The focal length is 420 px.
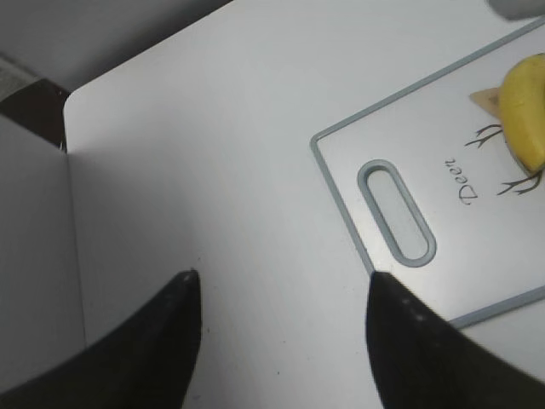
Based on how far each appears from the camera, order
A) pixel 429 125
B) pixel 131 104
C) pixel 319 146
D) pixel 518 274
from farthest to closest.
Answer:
pixel 131 104
pixel 319 146
pixel 429 125
pixel 518 274

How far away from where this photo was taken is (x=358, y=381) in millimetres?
355

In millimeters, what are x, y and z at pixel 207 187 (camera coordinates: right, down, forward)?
(-73, -3, 466)

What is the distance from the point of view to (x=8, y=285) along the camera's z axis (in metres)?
0.39

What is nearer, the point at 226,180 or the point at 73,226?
the point at 226,180

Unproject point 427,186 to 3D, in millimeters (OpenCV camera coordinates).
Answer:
(139, -4, 377)

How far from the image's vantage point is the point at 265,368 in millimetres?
386

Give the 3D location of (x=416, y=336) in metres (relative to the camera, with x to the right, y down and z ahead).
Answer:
(0.029, 0.029, 0.085)

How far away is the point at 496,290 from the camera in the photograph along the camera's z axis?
0.34 meters

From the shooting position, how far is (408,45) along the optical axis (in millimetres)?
429

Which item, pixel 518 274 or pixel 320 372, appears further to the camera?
pixel 320 372

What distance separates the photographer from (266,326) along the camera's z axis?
0.40 metres

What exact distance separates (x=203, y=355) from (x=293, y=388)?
0.314ft

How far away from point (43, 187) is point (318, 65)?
0.34 metres

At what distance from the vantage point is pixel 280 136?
451 mm

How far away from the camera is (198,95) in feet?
1.67

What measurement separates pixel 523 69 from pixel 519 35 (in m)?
0.06

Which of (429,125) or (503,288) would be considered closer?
(503,288)

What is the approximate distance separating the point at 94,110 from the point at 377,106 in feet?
1.23

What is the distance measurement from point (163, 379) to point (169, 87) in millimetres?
483

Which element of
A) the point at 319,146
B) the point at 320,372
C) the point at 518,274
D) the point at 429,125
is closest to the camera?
the point at 518,274

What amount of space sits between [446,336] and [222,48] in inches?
19.20

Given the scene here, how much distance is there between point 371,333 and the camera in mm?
115
